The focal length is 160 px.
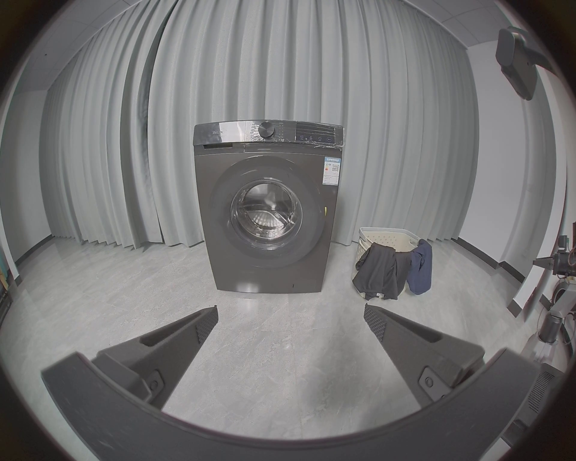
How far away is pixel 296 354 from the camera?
20.82 inches

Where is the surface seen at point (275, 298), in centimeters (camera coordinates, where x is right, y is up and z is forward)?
(-6.7, -37.3, 81.4)

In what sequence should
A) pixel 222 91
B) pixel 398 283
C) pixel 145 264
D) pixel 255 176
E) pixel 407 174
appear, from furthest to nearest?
pixel 407 174
pixel 145 264
pixel 222 91
pixel 398 283
pixel 255 176

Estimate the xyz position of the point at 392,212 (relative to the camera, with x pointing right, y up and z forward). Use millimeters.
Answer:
(987, 163, 1293)

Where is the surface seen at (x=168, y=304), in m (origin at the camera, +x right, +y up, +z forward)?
(-0.653, -0.408, 0.682)

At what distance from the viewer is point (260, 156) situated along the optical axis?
545 millimetres

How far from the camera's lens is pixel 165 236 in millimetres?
1174

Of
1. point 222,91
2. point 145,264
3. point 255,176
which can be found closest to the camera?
point 255,176

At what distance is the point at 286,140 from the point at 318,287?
73.0 cm

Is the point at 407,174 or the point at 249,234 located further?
the point at 407,174

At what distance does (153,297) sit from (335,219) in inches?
57.42

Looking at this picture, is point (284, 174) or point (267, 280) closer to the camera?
point (284, 174)

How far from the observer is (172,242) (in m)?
1.219

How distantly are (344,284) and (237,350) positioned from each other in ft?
2.329

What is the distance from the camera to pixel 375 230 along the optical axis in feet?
2.904

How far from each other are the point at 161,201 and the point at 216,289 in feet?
2.880

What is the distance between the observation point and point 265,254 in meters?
0.712

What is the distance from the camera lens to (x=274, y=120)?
1.652ft

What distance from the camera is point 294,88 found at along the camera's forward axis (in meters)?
0.883

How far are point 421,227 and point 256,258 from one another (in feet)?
5.896

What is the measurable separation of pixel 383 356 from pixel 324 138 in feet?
3.016

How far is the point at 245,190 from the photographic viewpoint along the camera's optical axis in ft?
1.992

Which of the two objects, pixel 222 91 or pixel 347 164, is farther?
pixel 347 164
